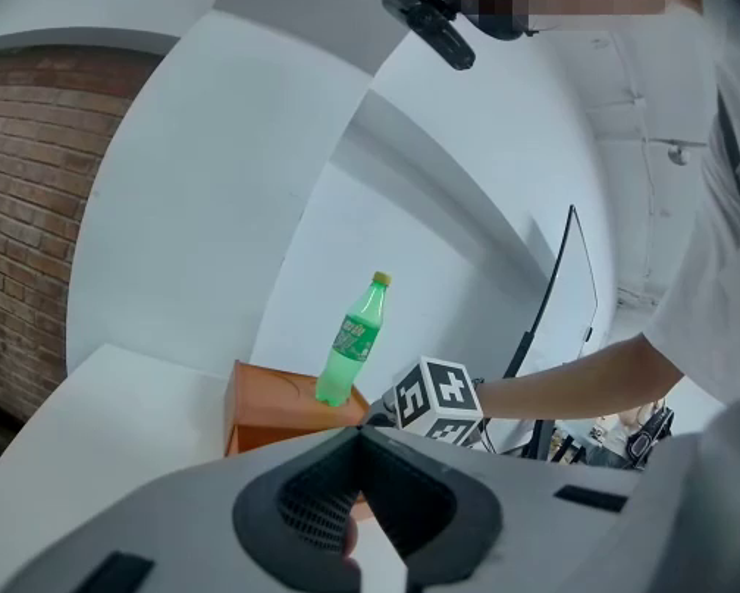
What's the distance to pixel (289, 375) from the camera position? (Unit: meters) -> 0.380 m.
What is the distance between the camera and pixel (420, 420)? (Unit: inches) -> 7.2 in.
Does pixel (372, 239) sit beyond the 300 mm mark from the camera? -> Yep.
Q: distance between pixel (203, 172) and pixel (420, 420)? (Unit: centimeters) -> 49.0 cm.
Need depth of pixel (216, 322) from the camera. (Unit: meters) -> 0.363 m.
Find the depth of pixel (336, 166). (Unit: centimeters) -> 58.5 cm.
